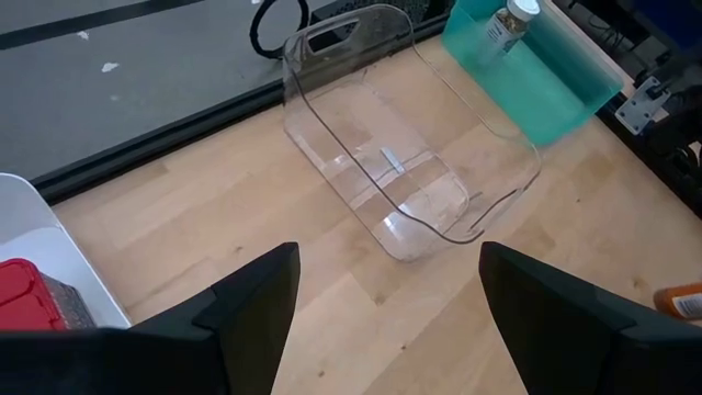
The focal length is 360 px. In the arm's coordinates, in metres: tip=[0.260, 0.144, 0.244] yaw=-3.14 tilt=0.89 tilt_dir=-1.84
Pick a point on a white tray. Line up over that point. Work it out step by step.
White tray: pixel (55, 247)
Going straight down, the gripper lands at: (278, 349)
Offset right in the image ≈ -0.197 m
Offset up in the image ≈ 0.072 m
Image right, in the arm's axes = (cos(yaw), sin(yaw)) = (cos(-3.14), sin(-3.14)) = (-1.000, -0.002)
Image up, in the arm's axes = (-sin(yaw), cos(yaw)) = (0.002, -1.000)
Move = offset right × image right + offset up × image up = -0.197 × (-1.000, -0.002) + 0.072 × (0.002, -1.000) = (0.197, -0.072) m
Goal = tip + move = (0.260, 0.144) + (0.197, -0.072) = (0.457, 0.072) m
Length of the move = √(0.197² + (-0.072)²) = 0.210 m
Lined up before moving (within 0.02 m)? 0.210 ≥ 0.02, so no
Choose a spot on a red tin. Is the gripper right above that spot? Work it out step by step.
Red tin: pixel (23, 291)
Going straight down, the gripper lands at: (278, 349)
Offset right in the image ≈ -0.166 m
Offset up in the image ≈ 0.017 m
Image right, in the arm's axes = (cos(yaw), sin(yaw)) = (cos(-3.14), sin(-3.14)) = (-1.000, -0.002)
Image up, in the arm's axes = (-sin(yaw), cos(yaw)) = (0.002, -1.000)
Move = offset right × image right + offset up × image up = -0.166 × (-1.000, -0.002) + 0.017 × (0.002, -1.000) = (0.166, -0.017) m
Goal = tip + move = (0.260, 0.144) + (0.166, -0.017) = (0.426, 0.127) m
Length of the move = √(0.166² + (-0.017)²) = 0.167 m
Lined up (within 0.02 m)? 0.167 ≥ 0.02, so no
